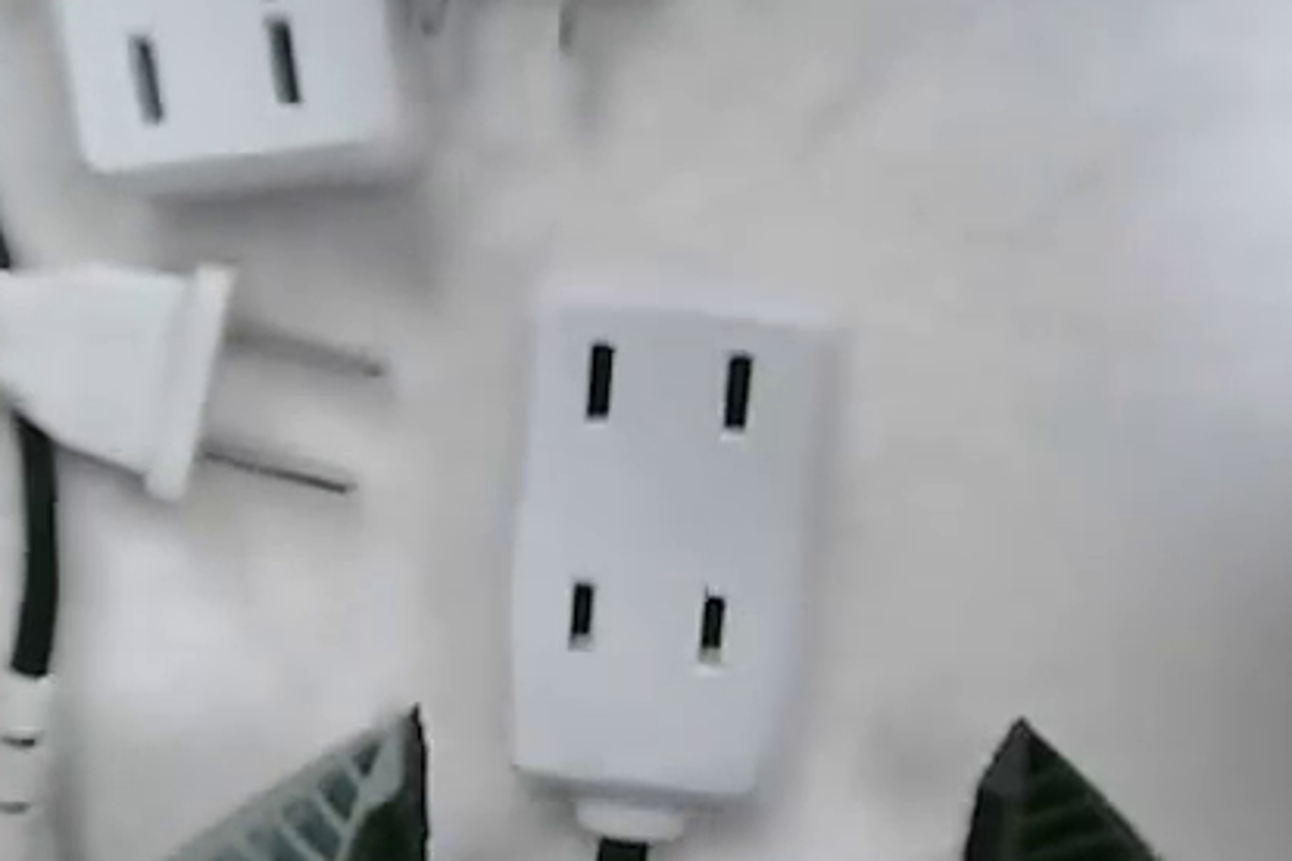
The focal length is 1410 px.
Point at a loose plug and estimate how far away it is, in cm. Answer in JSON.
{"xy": [88, 357], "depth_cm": 12.9}
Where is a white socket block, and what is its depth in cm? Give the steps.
Position in the image: (656, 538)
Edges: (644, 797), (689, 303)
Size in pixels = √((689 - 644)² + (797 - 303)²) = 496 px
Actual size ≈ 4.9 cm
Distance = focal length · actual size / size in pixels = 1410 · 4.9 / 496 = 13.9 cm
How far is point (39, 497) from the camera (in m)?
0.140
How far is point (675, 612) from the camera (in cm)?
13.6
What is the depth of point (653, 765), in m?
0.140
